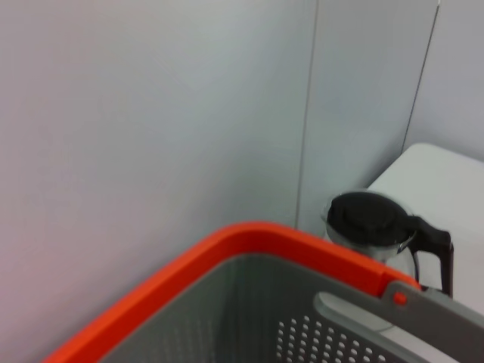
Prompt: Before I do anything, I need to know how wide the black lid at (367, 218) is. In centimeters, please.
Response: 7.2 cm

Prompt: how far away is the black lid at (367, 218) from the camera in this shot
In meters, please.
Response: 0.450 m

